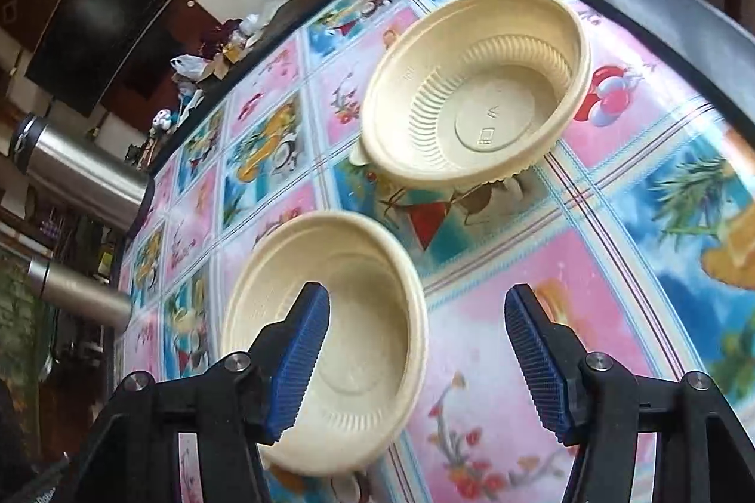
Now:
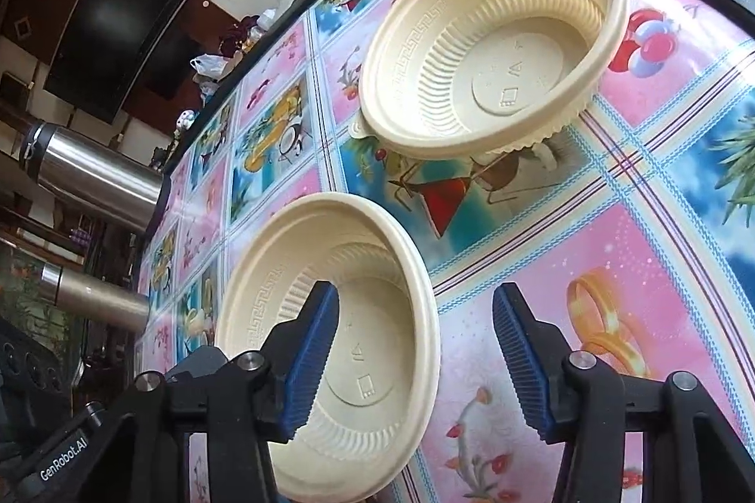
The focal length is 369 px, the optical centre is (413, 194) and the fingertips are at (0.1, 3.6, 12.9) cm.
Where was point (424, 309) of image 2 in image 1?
[417, 313]
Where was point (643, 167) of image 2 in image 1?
[592, 202]
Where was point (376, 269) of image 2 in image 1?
[367, 276]
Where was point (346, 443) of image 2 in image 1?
[337, 424]
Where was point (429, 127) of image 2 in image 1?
[417, 158]
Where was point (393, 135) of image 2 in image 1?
[389, 165]
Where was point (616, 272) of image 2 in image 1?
[567, 284]
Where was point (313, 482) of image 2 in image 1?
[304, 457]
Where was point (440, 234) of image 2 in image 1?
[424, 249]
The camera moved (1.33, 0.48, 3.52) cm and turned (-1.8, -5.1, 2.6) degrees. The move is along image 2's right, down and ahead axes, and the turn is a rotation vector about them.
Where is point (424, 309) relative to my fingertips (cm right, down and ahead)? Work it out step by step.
In image 1: (417, 313)
Lens distortion: small
Corrected for the turn = (417, 313) rotated by (1.8, 5.1, -2.6) degrees = (455, 300)
Disparity in x = 455 - 424 = 31 px
Pixels from centre = 455 - 413 = 42 px
Depth = (focal length * move right - pixels from centre * move ahead) / disparity = (369 * 1.33 - 42 * 3.52) / 31 = (490.77 - 147.84) / 31 = 342.93 / 31 = 11.1 cm
Right of the camera ~ 0.4 cm
Down from the camera ~ 3.6 cm
Offset = (right, down, depth) - fingertips = (0.4, 3.6, 11.1) - (0.1, 3.6, 12.9) = (0.3, 0.0, -1.8) cm
Between the fingers? yes
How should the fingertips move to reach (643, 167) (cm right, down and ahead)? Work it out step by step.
In image 1: (592, 202)
Lens distortion: too large to triangulate
Depth ~ 12.9 cm
Right of the camera ~ 9.4 cm
Down from the camera ~ -1.1 cm
Offset = (right, down, depth) - fingertips = (9.4, -1.1, 12.9) - (0.1, 3.6, 12.9) = (9.3, -4.7, 0.0) cm
Between the fingers? no
